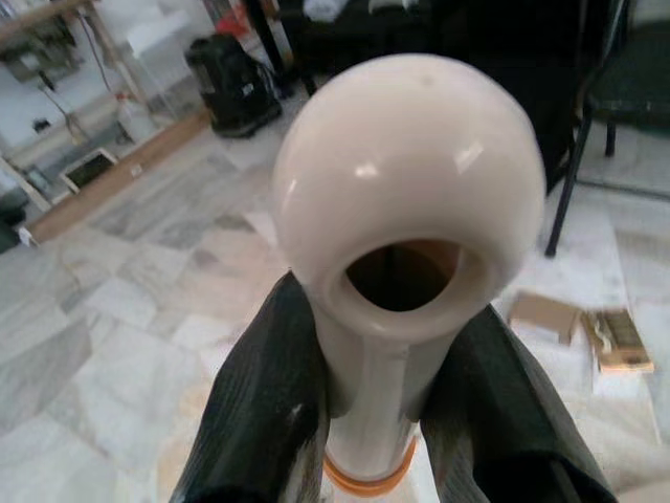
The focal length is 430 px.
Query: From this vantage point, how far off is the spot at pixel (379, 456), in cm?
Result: 9.1 cm
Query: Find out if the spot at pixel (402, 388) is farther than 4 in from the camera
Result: no
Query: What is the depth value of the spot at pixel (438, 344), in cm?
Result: 6.0 cm
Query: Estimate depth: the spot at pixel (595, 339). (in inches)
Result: 32.6 in
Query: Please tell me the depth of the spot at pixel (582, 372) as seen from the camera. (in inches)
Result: 31.6 in
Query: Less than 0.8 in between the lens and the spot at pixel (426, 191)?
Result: no
